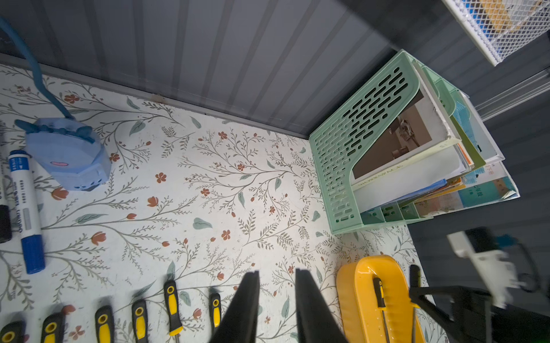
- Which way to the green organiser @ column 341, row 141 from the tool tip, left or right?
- For the green organiser, it's right.
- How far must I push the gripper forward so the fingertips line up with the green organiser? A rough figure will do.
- 364 millimeters along the approach axis.
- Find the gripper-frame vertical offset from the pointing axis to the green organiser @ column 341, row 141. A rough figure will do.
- It's 54 millimeters down.
